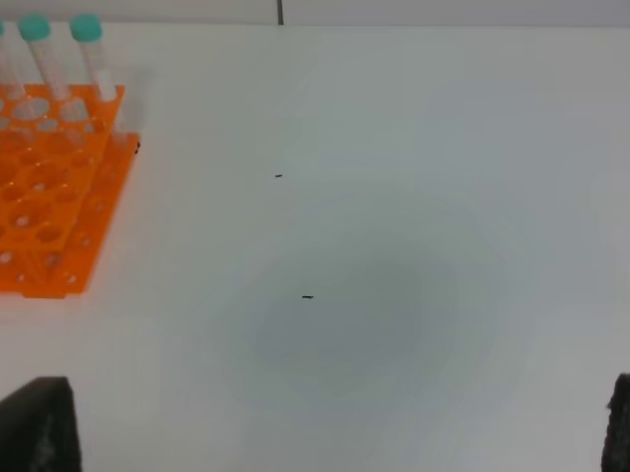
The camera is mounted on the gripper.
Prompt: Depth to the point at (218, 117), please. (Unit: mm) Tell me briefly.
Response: Roughly 611 mm.

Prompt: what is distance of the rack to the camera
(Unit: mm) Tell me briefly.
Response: 467 mm or so.

